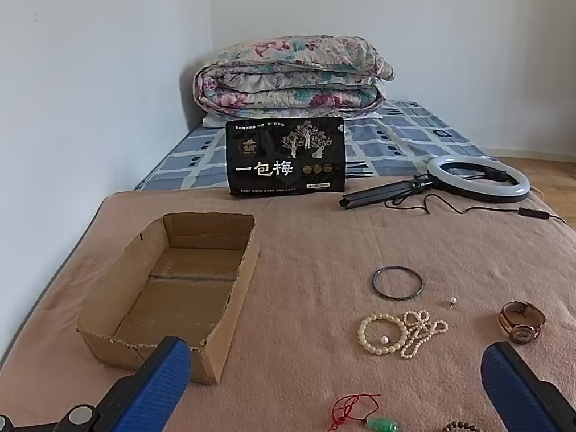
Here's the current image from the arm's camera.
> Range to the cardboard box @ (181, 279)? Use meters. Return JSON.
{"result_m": 0.466}
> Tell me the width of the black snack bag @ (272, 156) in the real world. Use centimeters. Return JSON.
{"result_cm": 14.8}
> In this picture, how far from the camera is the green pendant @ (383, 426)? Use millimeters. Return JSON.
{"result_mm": 294}
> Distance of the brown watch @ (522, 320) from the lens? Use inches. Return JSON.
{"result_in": 15.8}
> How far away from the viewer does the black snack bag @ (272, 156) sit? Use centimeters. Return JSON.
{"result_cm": 66.6}
